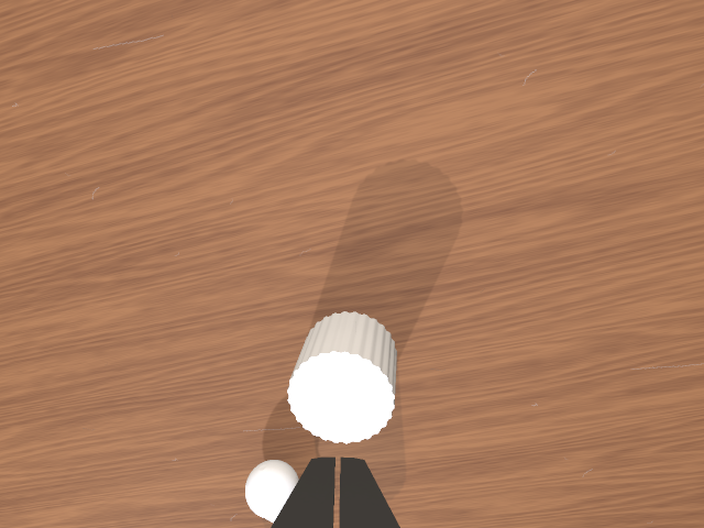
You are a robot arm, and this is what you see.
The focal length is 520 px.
**Question:** Depth reading at the bulb seen at (270, 487)?
A) 21.3 centimetres
B) 10.7 centimetres
**Answer:** A

**Question:** At what distance from the camera does the cap seen at (344, 378) appear?
A) 30.1 centimetres
B) 86.8 centimetres
C) 51.1 centimetres
D) 17.8 centimetres
**Answer:** D

**Question:** At what distance from the camera does pixel (416, 202) appear?
A) 18.6 centimetres
B) 9.1 centimetres
C) 4.4 centimetres
D) 38.1 centimetres
**Answer:** A

**Question:** What's the range from the camera to pixel (143, 494)?
A) 17.3 centimetres
B) 24.8 centimetres
**Answer:** B

**Question:** which is deeper pixel (567, 37) or pixel (75, 243)
A) pixel (567, 37)
B) pixel (75, 243)
**Answer:** B

**Question:** Less than 9 centimetres from the camera: is that where pixel (683, 255) is?
A) No
B) Yes
**Answer:** A

**Question:** How far is pixel (421, 356) from me, looking through this camera?
A) 20.7 centimetres
B) 38.1 centimetres
C) 11.3 centimetres
D) 6.1 centimetres
**Answer:** A

**Question:** Distance between the cap seen at (344, 378) and the bulb seen at (270, 487) please
A) 7.1 centimetres
B) 3.4 centimetres
**Answer:** A

